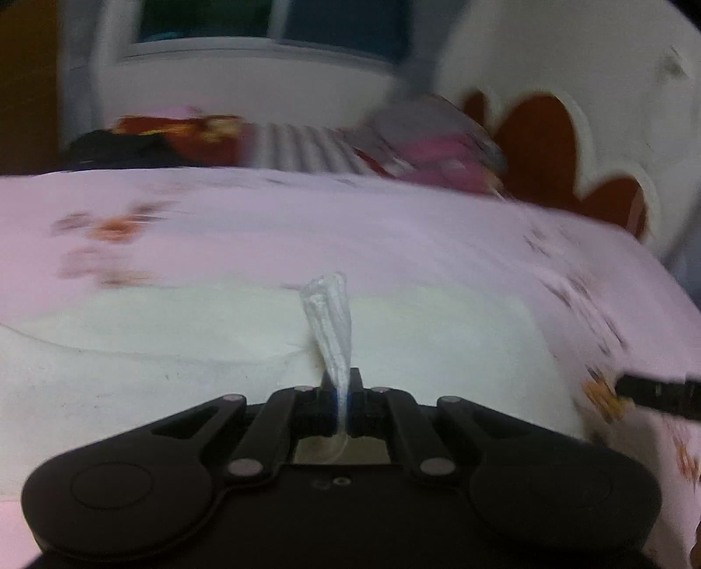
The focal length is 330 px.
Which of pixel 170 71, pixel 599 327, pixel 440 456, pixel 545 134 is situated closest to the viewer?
pixel 440 456

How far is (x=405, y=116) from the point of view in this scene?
4.520 feet

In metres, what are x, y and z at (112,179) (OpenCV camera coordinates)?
(-0.321, -0.163, 0.345)

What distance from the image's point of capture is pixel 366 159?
134.0cm

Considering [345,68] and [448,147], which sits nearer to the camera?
[448,147]

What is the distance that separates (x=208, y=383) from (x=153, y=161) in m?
0.93

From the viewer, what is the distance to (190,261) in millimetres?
271

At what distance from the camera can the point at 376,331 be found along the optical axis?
0.867 ft

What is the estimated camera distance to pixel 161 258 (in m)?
0.26

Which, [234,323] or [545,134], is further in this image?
[545,134]

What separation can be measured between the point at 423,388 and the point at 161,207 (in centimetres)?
32.7

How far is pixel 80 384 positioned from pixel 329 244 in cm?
26.5

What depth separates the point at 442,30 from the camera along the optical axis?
4.271 feet

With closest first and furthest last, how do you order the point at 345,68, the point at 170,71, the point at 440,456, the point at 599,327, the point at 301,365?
the point at 440,456
the point at 301,365
the point at 599,327
the point at 170,71
the point at 345,68

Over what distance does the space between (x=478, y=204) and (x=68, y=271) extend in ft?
1.93

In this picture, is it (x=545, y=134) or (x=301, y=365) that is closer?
(x=301, y=365)

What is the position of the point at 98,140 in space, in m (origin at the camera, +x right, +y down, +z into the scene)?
(-0.782, -0.500, 0.724)

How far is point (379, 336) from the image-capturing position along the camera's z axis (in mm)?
260

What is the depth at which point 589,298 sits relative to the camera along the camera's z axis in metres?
0.40

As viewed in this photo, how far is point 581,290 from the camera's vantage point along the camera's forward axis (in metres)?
0.41

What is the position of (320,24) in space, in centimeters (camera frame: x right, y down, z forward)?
(-13.1, -147.4, 129.1)

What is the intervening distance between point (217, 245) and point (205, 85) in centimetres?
162.3

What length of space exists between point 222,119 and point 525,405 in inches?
52.62
